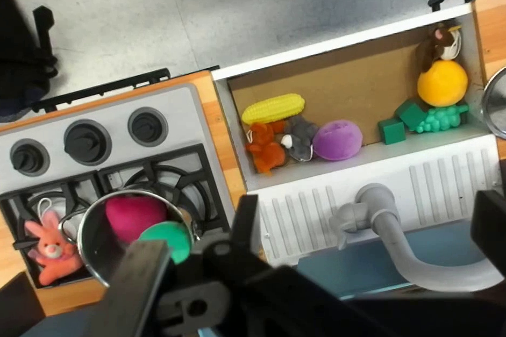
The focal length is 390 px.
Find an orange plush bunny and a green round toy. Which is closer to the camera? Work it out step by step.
Orange plush bunny: at (54, 254), depth: about 48.5 cm
Green round toy: at (164, 230), depth: about 41.7 cm
Depths: 41.7 < 48.5
Answer: green round toy
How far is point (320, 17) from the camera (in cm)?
99.1
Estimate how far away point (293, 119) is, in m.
0.581
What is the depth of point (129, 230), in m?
0.444
